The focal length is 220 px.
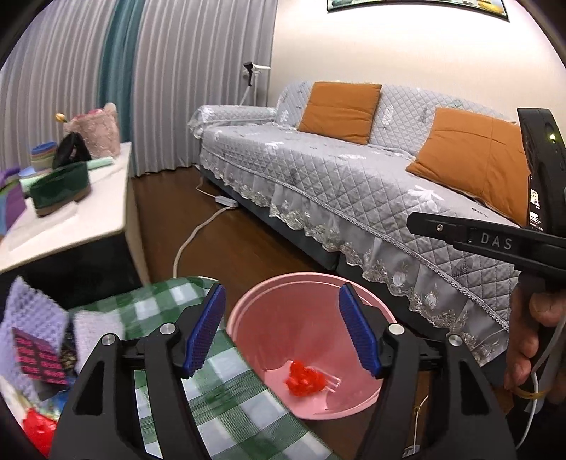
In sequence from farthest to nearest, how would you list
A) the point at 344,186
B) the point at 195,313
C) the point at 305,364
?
the point at 344,186 > the point at 305,364 > the point at 195,313

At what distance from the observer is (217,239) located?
937 mm

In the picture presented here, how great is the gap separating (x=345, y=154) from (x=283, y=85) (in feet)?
5.29

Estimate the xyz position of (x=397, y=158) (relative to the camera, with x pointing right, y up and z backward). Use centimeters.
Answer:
(49.6, 31.2, -81.3)

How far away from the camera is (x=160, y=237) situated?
897mm

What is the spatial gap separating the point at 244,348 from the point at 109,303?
21.5 centimetres

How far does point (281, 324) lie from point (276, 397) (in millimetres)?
225

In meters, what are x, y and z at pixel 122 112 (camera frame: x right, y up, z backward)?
(-1.364, 1.006, -1.266)

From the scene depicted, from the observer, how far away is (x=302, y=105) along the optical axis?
4.782 feet

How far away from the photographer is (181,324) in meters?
0.08

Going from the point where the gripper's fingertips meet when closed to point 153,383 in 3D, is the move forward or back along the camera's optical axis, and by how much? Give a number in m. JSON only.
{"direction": "back", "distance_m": 0.085}

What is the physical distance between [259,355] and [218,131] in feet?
4.08

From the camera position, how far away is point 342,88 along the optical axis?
109.1cm

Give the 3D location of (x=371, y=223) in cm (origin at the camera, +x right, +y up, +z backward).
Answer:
(22.8, 2.0, -52.7)

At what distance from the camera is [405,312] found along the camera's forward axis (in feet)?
1.69

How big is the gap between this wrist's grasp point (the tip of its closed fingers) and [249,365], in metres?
0.12

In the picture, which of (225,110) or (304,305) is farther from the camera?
(225,110)

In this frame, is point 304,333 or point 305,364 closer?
point 304,333

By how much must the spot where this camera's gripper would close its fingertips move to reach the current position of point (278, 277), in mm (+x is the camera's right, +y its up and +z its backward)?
(-7, -43, -228)

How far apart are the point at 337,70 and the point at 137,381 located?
1.83 m

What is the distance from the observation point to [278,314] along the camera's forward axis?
37.4cm

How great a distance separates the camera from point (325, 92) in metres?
1.18

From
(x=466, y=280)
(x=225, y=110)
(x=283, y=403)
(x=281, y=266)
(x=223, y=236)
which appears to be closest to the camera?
(x=283, y=403)

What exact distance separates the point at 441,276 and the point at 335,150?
1.819ft

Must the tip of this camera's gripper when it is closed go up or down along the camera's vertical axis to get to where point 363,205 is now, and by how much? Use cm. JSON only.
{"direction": "up", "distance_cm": 10.1}

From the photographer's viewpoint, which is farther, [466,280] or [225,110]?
[225,110]

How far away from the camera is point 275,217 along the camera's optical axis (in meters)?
0.89
